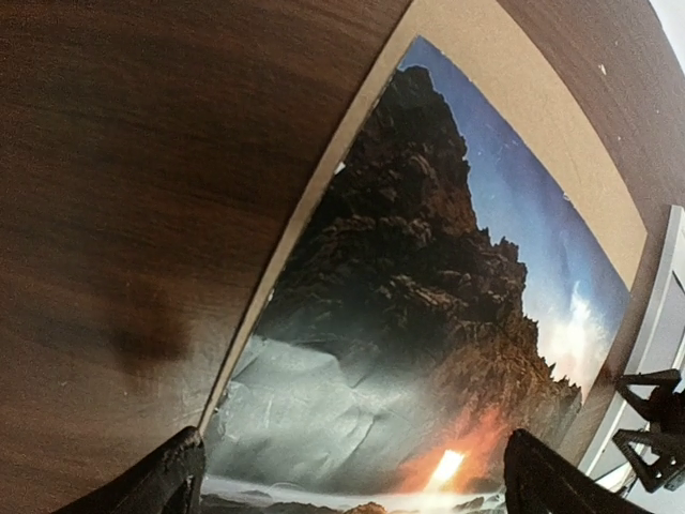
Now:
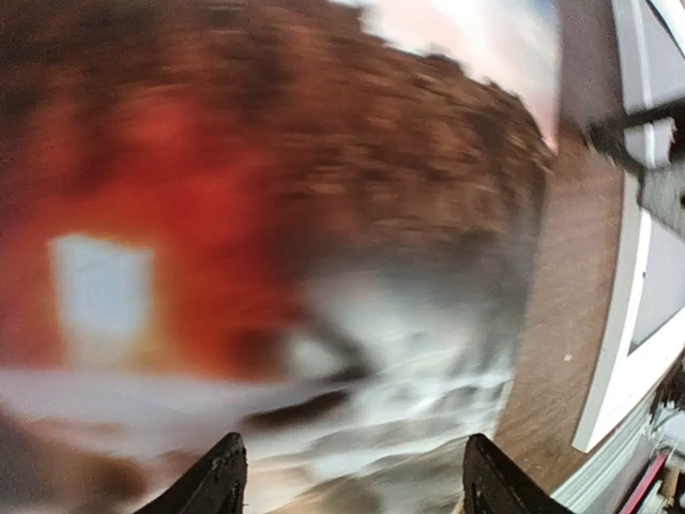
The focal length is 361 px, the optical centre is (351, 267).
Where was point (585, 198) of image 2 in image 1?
[587, 418]
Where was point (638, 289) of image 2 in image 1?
[597, 456]
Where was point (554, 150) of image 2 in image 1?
[583, 404]
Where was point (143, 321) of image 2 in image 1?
[453, 477]
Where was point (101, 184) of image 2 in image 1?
[467, 436]
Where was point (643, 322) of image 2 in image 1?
[595, 472]
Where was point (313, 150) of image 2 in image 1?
[518, 423]
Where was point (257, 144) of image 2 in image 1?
[507, 422]
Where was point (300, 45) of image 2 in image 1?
[531, 387]
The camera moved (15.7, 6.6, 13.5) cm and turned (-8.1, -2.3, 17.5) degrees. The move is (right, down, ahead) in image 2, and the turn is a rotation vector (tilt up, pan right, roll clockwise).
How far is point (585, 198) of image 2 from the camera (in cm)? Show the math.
Match in image 1: (587, 418)
Lens distortion: too large to triangulate
Depth by eye ≈ 15.5 cm
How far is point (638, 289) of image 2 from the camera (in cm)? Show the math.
Match in image 1: (597, 456)
Lens distortion: too large to triangulate
Depth by eye ≈ 19.0 cm
